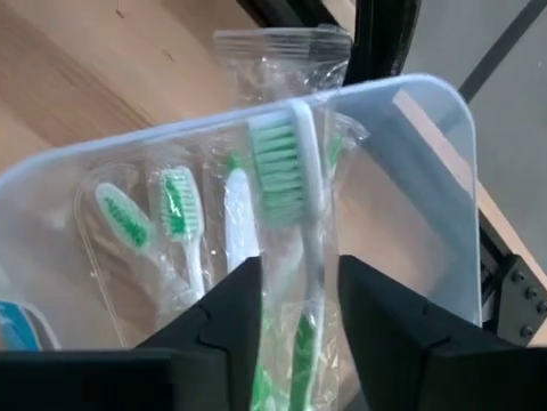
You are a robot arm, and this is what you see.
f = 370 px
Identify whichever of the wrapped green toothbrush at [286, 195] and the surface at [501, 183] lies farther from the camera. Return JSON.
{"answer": "surface at [501, 183]"}

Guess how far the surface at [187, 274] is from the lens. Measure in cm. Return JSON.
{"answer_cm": 14.4}

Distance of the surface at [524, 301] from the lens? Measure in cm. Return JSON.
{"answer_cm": 23.8}

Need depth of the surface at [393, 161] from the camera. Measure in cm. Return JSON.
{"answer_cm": 20.1}

